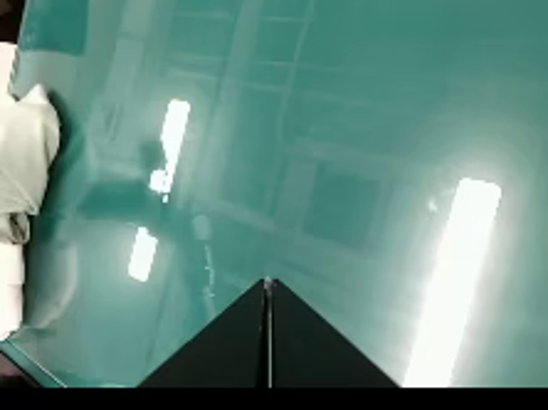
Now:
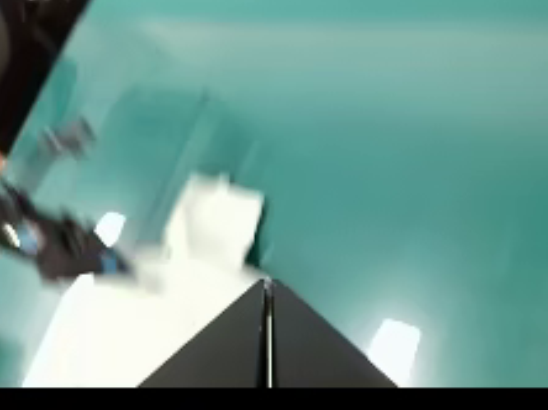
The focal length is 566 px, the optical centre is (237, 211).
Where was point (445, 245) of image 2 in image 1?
[489, 69]
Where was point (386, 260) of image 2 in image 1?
[416, 100]
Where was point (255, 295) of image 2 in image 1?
on the gripper
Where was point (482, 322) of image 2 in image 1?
[539, 158]
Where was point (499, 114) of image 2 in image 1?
out of view
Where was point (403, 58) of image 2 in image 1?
out of view
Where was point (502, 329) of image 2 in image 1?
out of view
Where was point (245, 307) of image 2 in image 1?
on the gripper
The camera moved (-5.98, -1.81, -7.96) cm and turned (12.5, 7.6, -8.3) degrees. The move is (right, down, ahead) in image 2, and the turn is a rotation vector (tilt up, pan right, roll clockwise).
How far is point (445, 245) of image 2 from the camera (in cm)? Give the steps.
Same point in image 1: (489, 69)
Lens distortion: small
Without the rotation = (489, 69) rotated by (-12.5, -7.6, 8.3) degrees = (407, 228)
Parallax in x = 407 - 445 = -38 px
Pixels from centre = 407 - 237 = 170 px
Depth = (focal length × move right - pixels from centre × move ahead) / parallax = (566 × (-5.98) - 170 × (-7.96)) / (-38) = (-3384.68 - (-1353.2)) / (-38) = -2031.48 / (-38) = 53.5 cm
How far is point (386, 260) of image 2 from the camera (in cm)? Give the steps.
Same point in image 1: (416, 100)
Lens distortion: small
Without the rotation = (416, 100) rotated by (-12.5, -7.6, 8.3) degrees = (339, 247)
Parallax in x = 339 - 386 = -47 px
Pixels from centre = 339 - 237 = 102 px
Depth = (focal length × move right - pixels from centre × move ahead) / parallax = (566 × (-5.98) - 102 × (-7.96)) / (-47) = (-3384.68 - (-811.92)) / (-47) = -2572.76 / (-47) = 54.7 cm
